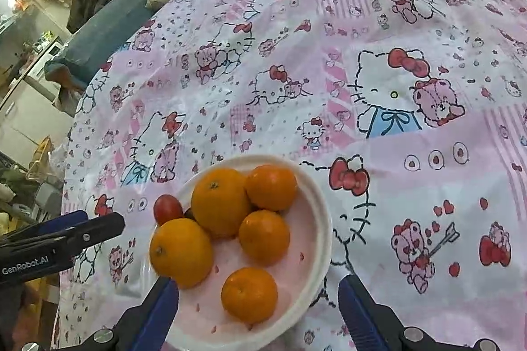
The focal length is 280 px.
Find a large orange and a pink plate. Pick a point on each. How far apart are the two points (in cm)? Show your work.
Large orange: at (180, 247), depth ≈ 23.3 cm
Pink plate: at (202, 330), depth ≈ 22.4 cm
Offset in the image plane ≈ 7.6 cm
Depth offset = 23.3 − 22.4 = 0.9 cm
Total distance = √(offset in the image plane² + depth offset²) = √(7.6² + 0.9²) = 7.7 cm
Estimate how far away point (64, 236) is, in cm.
15.5
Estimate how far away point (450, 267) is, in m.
0.16
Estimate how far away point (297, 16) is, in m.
0.34
